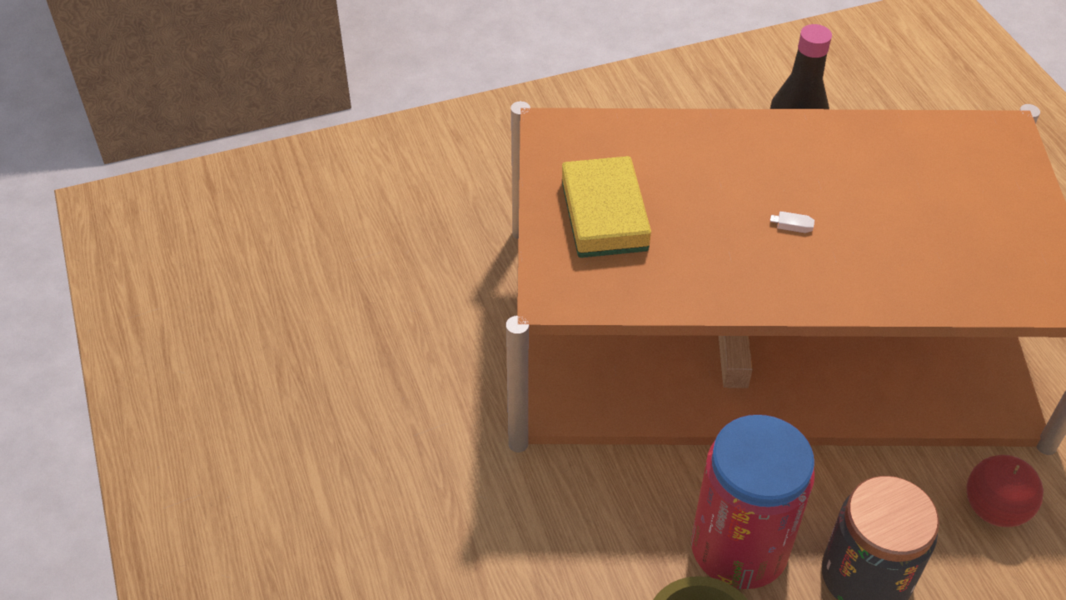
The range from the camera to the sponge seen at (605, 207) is 1.088 m.
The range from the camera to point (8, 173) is 2.380 m.
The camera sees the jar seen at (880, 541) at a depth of 0.984 m.
